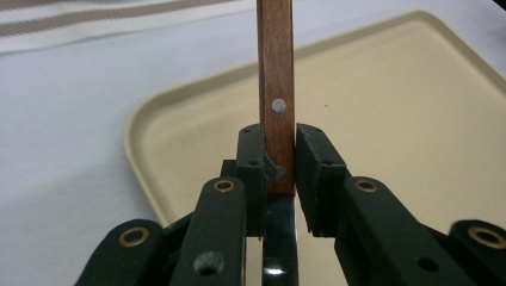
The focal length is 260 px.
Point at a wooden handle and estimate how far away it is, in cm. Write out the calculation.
Location: (282, 68)
Endpoints: (260, 98), (293, 97)
Span in pixels = √((293 - 260)² + (98 - 97)²) = 33 px
Physical span ≈ 1.3 cm
Depth = focal length · physical span / span in pixels = 260 · 1.3 / 33 = 10.2 cm
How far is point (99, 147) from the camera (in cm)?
14.3
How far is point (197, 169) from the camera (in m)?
0.151
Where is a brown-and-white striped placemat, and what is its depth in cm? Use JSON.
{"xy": [41, 23], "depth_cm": 16.8}
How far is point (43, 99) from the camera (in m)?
0.147
